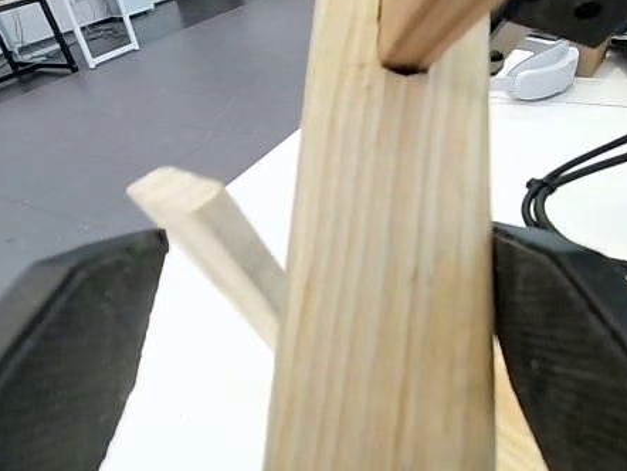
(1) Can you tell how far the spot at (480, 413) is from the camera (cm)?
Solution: 8 centimeters from the camera.
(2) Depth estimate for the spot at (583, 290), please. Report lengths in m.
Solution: Roughly 0.06 meters from the viewpoint.
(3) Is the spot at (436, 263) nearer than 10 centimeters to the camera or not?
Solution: Yes.
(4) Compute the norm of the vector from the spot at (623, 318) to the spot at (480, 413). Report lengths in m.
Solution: I get 0.03 meters.
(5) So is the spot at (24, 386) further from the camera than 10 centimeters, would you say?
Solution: No.
